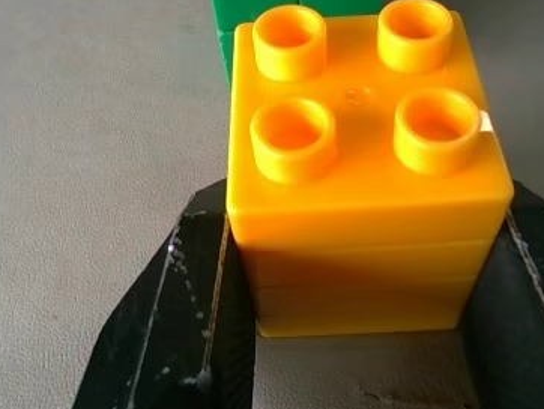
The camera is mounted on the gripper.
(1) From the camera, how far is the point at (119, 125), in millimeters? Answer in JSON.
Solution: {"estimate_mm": 124}
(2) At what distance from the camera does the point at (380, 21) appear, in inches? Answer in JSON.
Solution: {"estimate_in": 3.2}
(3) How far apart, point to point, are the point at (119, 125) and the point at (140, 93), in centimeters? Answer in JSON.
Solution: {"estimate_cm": 0.9}
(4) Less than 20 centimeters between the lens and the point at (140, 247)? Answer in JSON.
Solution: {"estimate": true}
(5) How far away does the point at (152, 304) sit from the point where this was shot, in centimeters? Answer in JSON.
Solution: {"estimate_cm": 7.0}
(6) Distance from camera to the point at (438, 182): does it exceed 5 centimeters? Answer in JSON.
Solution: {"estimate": true}
